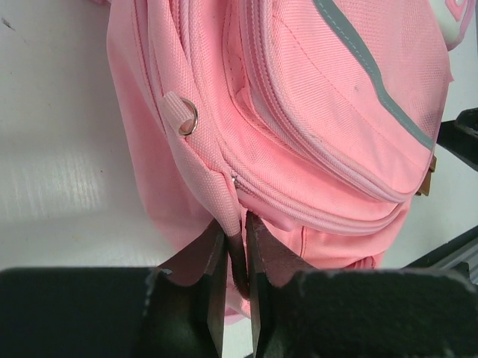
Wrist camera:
the pink bag fabric at column 293, row 112 L/R: Right.
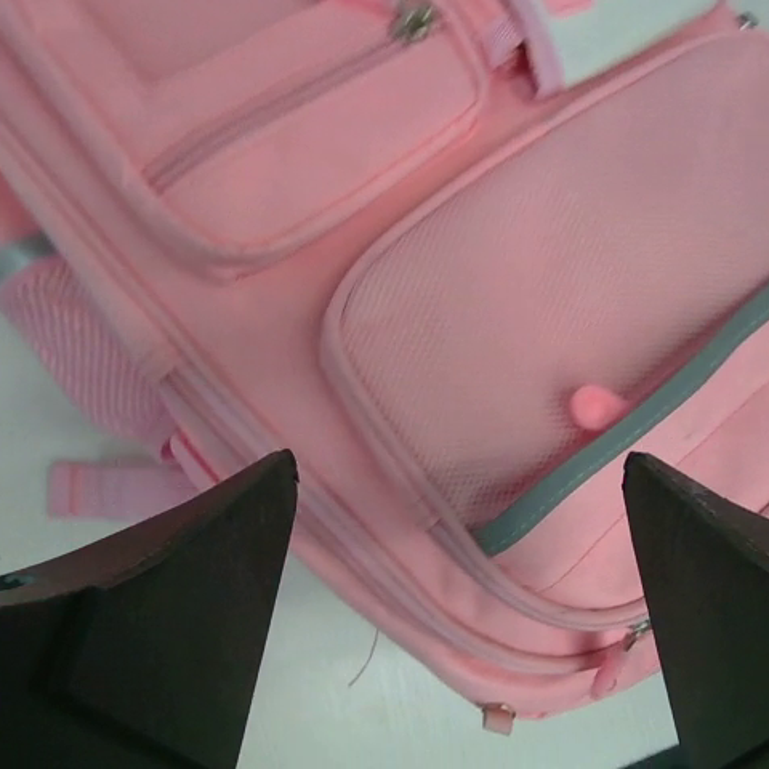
the grey strip at column 532, row 508 L/R: Right.
